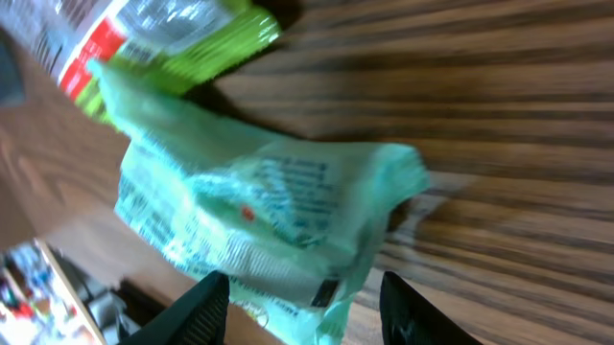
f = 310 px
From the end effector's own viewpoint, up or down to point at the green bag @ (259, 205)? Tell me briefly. The gripper should go up.
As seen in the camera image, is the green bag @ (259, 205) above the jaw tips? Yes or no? Yes.
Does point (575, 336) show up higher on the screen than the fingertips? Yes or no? No.
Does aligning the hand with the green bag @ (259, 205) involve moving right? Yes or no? No
